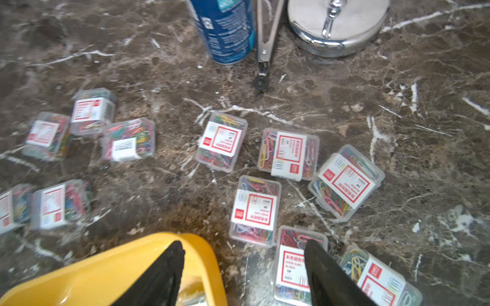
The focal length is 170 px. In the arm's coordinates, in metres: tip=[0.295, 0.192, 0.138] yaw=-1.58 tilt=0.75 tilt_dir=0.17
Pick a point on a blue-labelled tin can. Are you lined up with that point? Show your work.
Blue-labelled tin can: at (223, 18)
Going straight down, the gripper lands at: (260, 226)
Error right in the picture ~ -0.035 m
Error up in the picture ~ 0.223 m
Picture right, in the arm's axes = (cos(yaw), sin(yaw)) = (cos(-1.58), sin(-1.58)) = (-0.009, -1.000)
Picture up, in the arm's axes = (-sin(yaw), cos(yaw)) = (1.000, -0.009)
Move = error right * picture right + error up * picture up = -0.035 * (-0.009, -1.000) + 0.223 * (1.000, -0.009) = (0.223, 0.033) m
New position = tip + move = (0.295, 0.192) + (0.223, 0.033) = (0.518, 0.225) m
Distance to move = sqrt(0.223**2 + 0.033**2) = 0.225 m
Lined up (within 0.02 m)? 0.225 >= 0.02, so no
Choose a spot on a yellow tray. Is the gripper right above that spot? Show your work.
Yellow tray: at (92, 282)
Going straight down, the gripper lands at: (260, 226)
Error right in the picture ~ -0.225 m
Error up in the picture ~ -0.072 m
Picture right, in the arm's axes = (cos(yaw), sin(yaw)) = (cos(-1.58), sin(-1.58)) = (-0.009, -1.000)
Picture up, in the arm's axes = (-sin(yaw), cos(yaw)) = (1.000, -0.009)
Move = error right * picture right + error up * picture up = -0.225 * (-0.009, -1.000) + (-0.072) * (1.000, -0.009) = (-0.070, 0.226) m
New position = tip + move = (0.295, 0.192) + (-0.070, 0.226) = (0.225, 0.418) m
Distance to move = sqrt((-0.070)**2 + 0.226**2) = 0.237 m
Lined up (within 0.02 m)? 0.237 >= 0.02, so no
